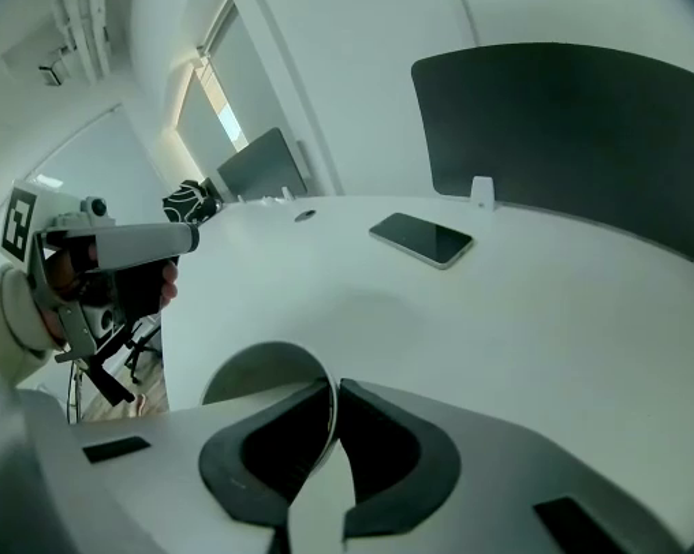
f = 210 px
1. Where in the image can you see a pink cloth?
No pink cloth in this image.
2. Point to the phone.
(420, 238)
